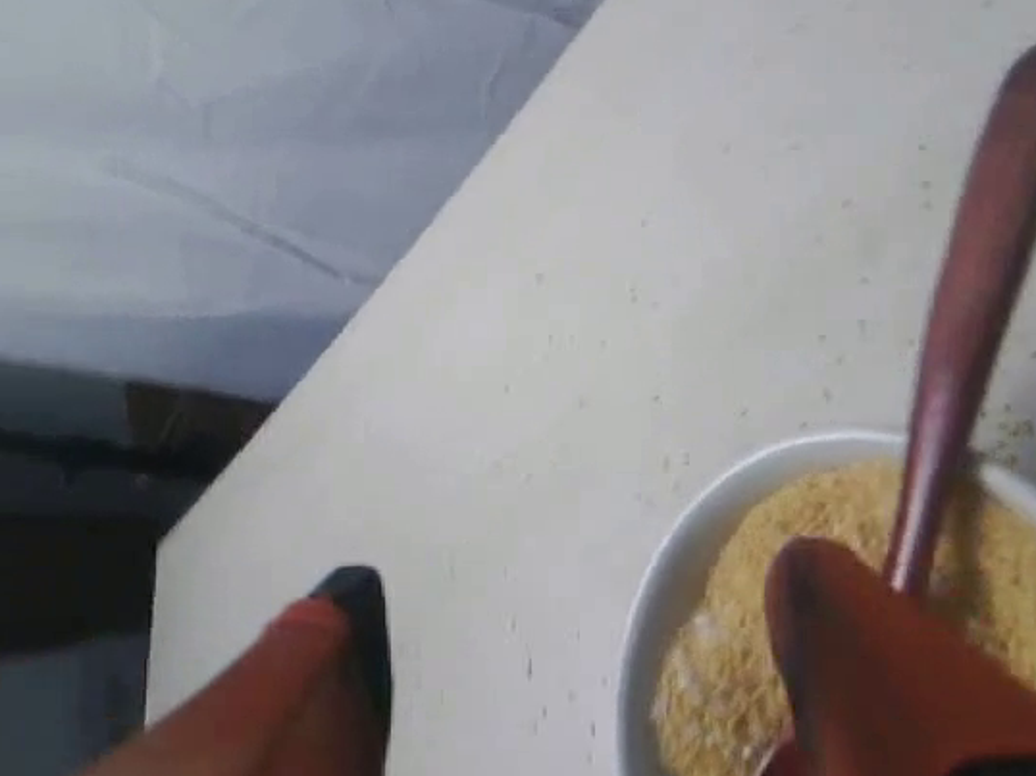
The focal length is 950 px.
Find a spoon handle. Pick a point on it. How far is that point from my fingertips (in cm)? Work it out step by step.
Where the fingertips would meet: at (590, 638), depth ≈ 12.0 cm
Spoon handle: at (975, 278), depth ≈ 15.1 cm
Ahead = object depth − fingertip depth = 15.1 − 12.0 = 3.1 cm
Right of the fingertips ≈ 6.1 cm
Down from the fingertips ≈ -4.9 cm
Total distance = √(ahead² + right² + down²) = √(3.1² + 6.1² + (-4.9)²) = 8.4 cm
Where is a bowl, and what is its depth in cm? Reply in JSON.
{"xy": [661, 605], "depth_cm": 21.2}
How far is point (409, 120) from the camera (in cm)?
58.0
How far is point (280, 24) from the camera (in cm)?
50.8
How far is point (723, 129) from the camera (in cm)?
30.1
